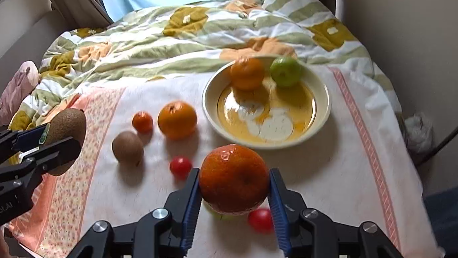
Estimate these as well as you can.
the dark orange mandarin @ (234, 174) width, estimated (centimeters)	3.6
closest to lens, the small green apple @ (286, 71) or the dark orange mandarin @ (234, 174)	dark orange mandarin
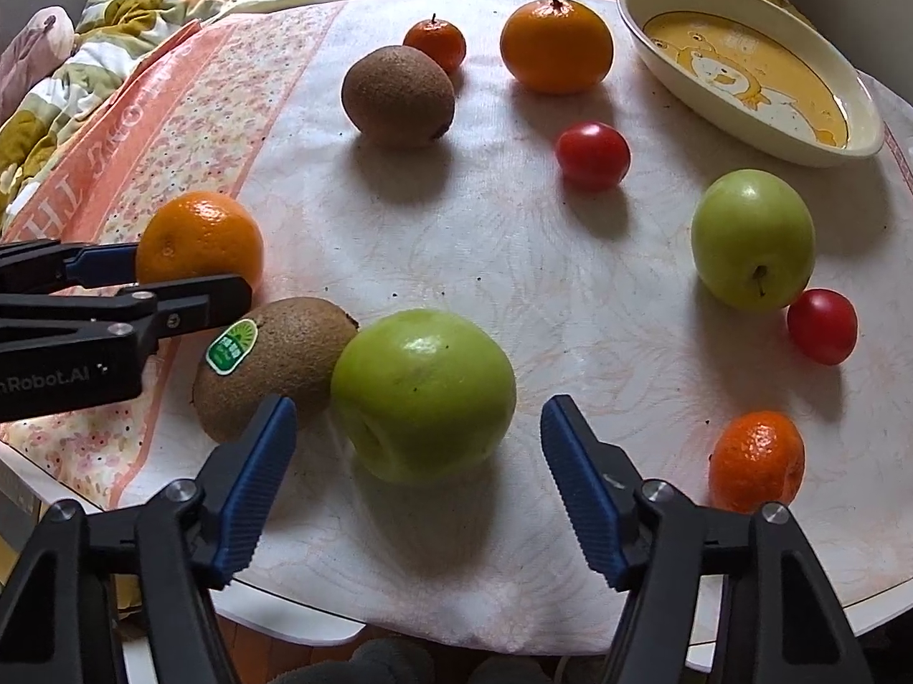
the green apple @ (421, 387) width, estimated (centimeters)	4.9
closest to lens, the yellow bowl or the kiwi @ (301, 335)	kiwi
